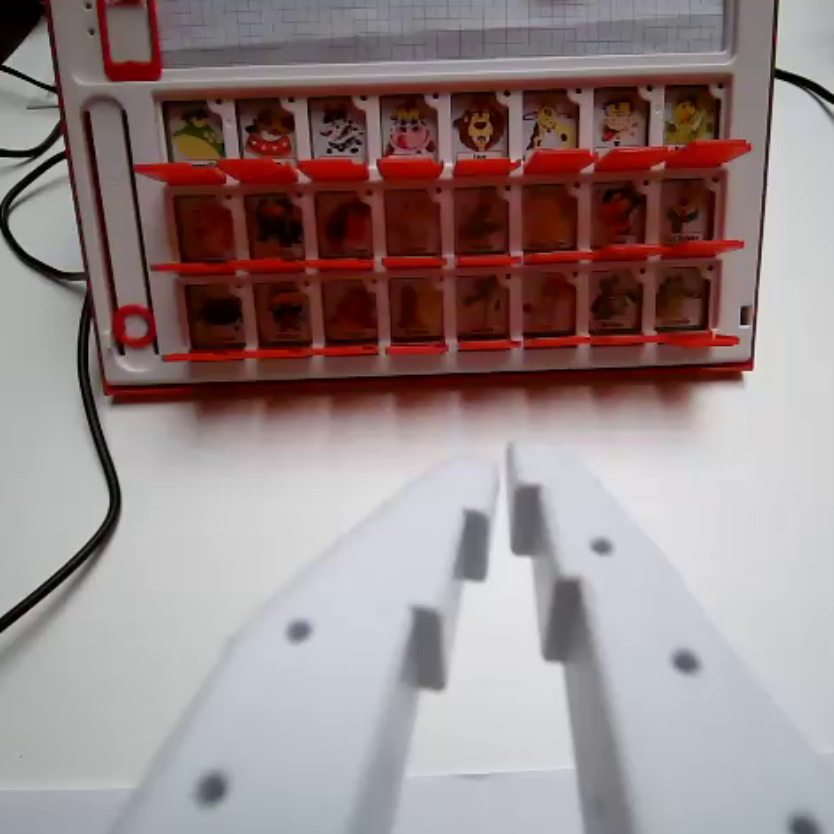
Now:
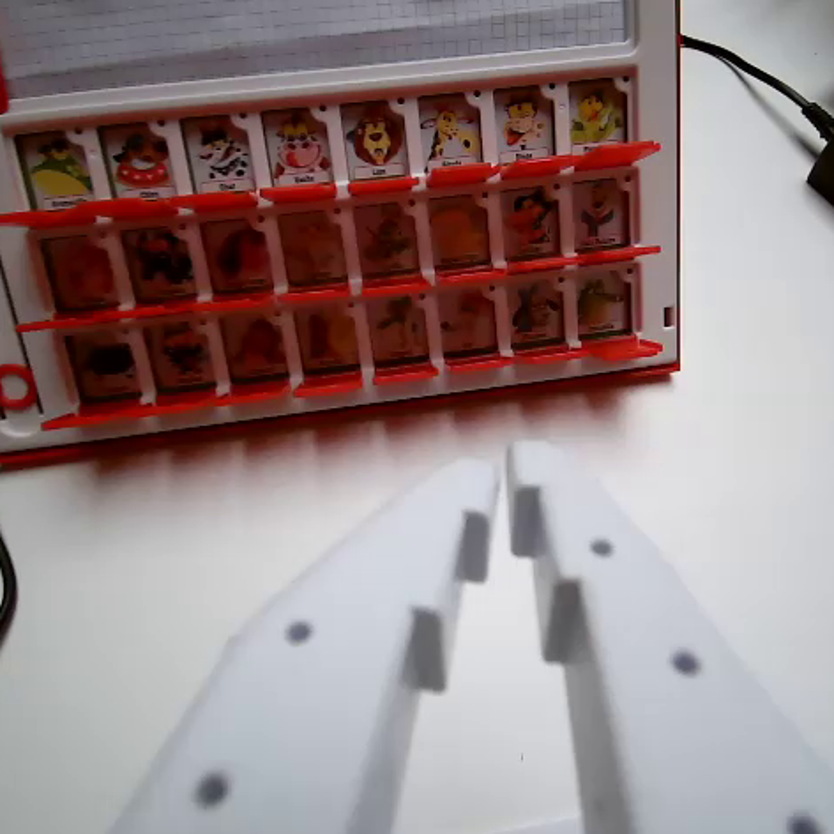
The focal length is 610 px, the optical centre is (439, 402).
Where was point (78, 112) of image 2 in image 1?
[220, 84]
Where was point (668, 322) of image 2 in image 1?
[745, 321]
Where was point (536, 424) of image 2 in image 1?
[606, 408]
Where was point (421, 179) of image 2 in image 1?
[519, 165]
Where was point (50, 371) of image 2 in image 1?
[168, 315]
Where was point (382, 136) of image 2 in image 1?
[486, 125]
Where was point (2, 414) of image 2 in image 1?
[122, 350]
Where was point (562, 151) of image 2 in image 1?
[655, 148]
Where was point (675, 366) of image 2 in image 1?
[748, 365]
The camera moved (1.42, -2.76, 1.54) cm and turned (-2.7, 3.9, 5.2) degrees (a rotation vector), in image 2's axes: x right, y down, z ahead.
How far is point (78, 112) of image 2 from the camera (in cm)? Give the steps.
Same point in image 1: (220, 84)
Lens distortion: small
With the camera's turn undone = (220, 84) rotated by (2.7, -3.9, -5.2) degrees = (134, 61)
Disparity in x = 134 - 78 = 56 px
Pixels from centre = 134 - 439 = -305 px
Depth = (focal length * move right - pixels from centre * move ahead) / disparity = (610 * 1.42 - (-305) * 1.54) / 56 = (866.2 - (-469.7)) / 56 = 1335.9 / 56 = 23.9 cm
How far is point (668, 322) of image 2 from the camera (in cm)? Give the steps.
Same point in image 1: (745, 321)
Lens distortion: small
With the camera's turn undone = (745, 321) rotated by (2.7, -3.9, -5.2) degrees = (687, 269)
Disparity in y = 269 - 322 = -53 px
Pixels from centre = 269 - 402 = -133 px
Depth = (focal length * move down - pixels from centre * move ahead) / disparity = (610 * (-2.76) - (-133) * 1.54) / (-53) = (-1683.6 - (-204.82)) / (-53) = -1478.78 / (-53) = 27.9 cm
